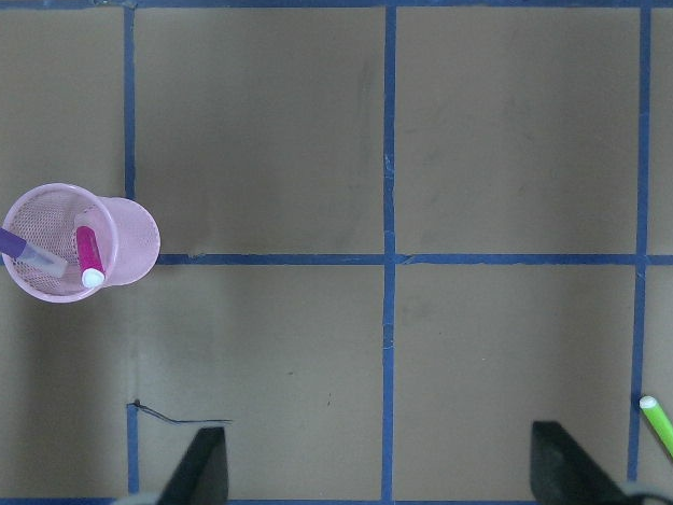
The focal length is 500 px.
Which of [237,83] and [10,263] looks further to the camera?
[237,83]

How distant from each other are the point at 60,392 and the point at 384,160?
38.3 cm

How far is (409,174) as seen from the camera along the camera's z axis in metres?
0.473

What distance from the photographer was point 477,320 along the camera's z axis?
47.8 centimetres

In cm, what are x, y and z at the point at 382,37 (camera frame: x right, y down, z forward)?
(4.3, -20.1, 46.8)

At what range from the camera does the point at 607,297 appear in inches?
18.73

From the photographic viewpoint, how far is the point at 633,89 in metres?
0.468

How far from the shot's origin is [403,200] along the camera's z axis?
0.474 m

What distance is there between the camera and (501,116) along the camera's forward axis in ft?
1.541

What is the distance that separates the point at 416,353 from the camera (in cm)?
47.9

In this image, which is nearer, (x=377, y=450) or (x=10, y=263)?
(x=10, y=263)

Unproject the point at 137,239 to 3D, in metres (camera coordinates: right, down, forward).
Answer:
(-0.167, -0.011, 0.422)

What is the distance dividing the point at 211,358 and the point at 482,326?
0.262 metres

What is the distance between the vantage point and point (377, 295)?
0.477 meters

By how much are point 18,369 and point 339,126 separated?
38.8 centimetres

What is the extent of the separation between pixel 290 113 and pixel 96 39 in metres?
0.194

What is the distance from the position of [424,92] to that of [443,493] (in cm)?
38.6

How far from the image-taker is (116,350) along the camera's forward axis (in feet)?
1.579

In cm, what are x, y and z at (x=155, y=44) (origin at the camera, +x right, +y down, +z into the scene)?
(-16.9, -19.4, 46.9)

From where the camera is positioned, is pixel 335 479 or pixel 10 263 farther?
pixel 335 479

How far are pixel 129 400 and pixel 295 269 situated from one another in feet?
0.670
